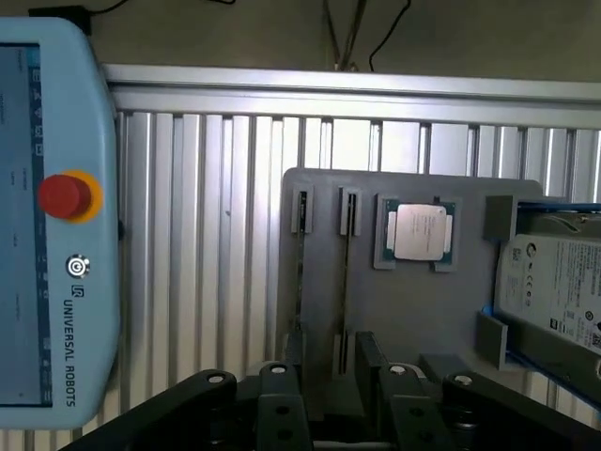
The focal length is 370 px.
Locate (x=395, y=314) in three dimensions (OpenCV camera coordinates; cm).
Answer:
(7.7, 6.8, 29.6)

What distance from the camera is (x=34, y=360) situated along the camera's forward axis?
27.0cm

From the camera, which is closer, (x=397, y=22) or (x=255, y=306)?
(x=255, y=306)

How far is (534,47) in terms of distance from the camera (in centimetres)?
110.7

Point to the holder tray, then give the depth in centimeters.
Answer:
[413, 320], 29.6 centimeters

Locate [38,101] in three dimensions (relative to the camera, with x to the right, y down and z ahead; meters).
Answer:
(-0.183, -0.090, 0.256)

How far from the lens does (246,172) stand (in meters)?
0.300

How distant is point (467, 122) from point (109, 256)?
0.962 ft

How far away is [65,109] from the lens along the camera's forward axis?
254mm

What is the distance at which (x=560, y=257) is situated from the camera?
221mm

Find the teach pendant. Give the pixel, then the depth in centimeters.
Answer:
(46, 216), 25.8 centimeters

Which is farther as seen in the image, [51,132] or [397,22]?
[397,22]

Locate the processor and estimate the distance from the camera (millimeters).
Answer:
[419,233], 279 millimeters

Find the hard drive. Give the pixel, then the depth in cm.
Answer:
(554, 292), 22.5 cm

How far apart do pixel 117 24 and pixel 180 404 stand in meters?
1.349

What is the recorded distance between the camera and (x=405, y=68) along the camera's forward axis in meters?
1.100

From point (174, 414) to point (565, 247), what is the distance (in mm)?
232

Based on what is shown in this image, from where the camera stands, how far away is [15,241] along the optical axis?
0.265 metres

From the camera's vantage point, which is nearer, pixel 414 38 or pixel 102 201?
pixel 102 201

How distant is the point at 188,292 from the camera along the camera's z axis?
0.303 m

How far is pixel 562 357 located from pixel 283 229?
202mm

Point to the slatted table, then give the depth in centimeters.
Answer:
(206, 235), 30.2 centimeters

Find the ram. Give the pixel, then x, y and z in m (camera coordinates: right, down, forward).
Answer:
(346, 283), at (0.037, 0.042, 0.290)
